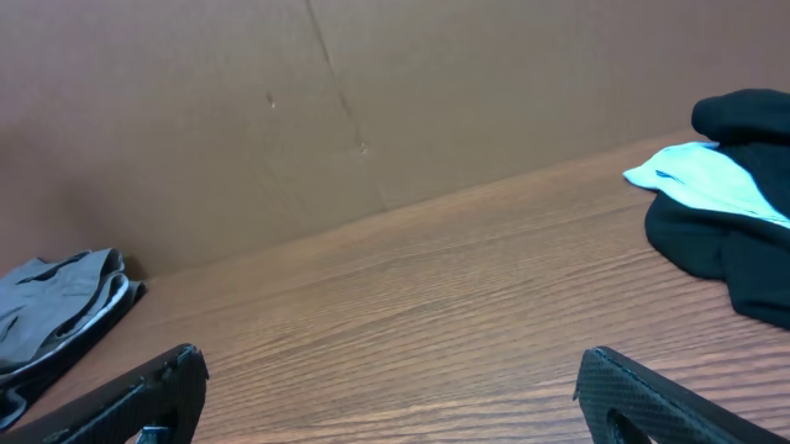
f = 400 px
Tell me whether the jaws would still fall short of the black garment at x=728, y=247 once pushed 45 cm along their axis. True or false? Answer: False
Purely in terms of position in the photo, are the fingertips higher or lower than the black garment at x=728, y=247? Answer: Lower
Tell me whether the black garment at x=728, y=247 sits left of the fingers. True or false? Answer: False
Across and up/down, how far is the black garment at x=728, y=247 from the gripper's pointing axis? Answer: Right 27.0 cm, down 8.1 cm
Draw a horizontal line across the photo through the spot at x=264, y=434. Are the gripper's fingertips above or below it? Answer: Above
